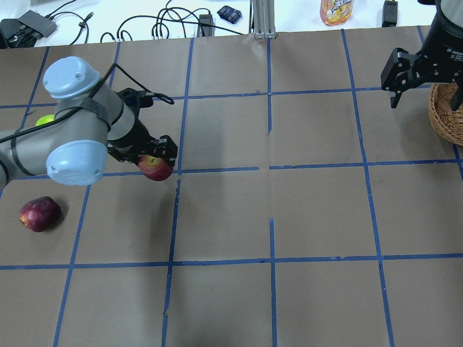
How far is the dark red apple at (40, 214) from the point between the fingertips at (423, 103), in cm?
84.8
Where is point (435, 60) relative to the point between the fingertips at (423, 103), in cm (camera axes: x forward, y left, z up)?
-11.5, 3.9, 3.2
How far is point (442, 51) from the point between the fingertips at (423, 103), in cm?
14.0
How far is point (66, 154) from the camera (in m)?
0.47
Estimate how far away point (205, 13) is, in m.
1.22
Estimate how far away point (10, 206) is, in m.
0.88
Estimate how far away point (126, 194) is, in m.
0.87
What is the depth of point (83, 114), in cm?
50.3
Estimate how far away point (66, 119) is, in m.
0.49
